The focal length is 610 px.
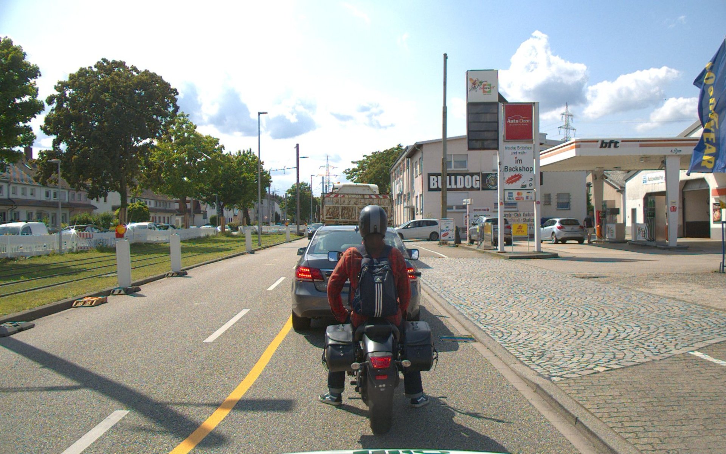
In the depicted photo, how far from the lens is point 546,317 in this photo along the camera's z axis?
9465mm

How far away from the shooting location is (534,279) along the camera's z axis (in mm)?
15124

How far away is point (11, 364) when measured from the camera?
23.0 ft

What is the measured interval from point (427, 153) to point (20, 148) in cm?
3032

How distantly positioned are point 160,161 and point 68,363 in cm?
4945

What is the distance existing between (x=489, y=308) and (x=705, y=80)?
37.2 feet

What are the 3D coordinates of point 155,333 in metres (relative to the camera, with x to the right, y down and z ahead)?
(-3.04, 1.50, 8.70)

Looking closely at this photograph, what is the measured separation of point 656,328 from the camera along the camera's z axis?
8.13 meters

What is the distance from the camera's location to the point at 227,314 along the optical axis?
1028 cm

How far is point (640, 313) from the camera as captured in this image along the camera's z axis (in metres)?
9.52

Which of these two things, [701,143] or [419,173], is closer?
[701,143]

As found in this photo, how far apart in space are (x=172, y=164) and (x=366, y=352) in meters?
52.9

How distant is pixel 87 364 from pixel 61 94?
38.2m

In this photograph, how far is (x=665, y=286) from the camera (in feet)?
42.3

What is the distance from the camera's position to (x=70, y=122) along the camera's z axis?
39.2 metres

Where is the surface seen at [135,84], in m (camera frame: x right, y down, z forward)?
(-14.90, -8.42, 38.91)

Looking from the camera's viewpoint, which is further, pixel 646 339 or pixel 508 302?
pixel 508 302

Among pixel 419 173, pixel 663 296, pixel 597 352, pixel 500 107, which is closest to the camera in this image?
pixel 597 352

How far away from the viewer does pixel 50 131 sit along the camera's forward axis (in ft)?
132

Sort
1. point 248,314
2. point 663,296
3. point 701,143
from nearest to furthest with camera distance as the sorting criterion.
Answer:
1. point 248,314
2. point 663,296
3. point 701,143

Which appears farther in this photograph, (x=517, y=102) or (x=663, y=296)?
(x=517, y=102)

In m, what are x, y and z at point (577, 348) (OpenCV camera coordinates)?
(2.46, 1.41, 7.21)

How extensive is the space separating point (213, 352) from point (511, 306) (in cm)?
553
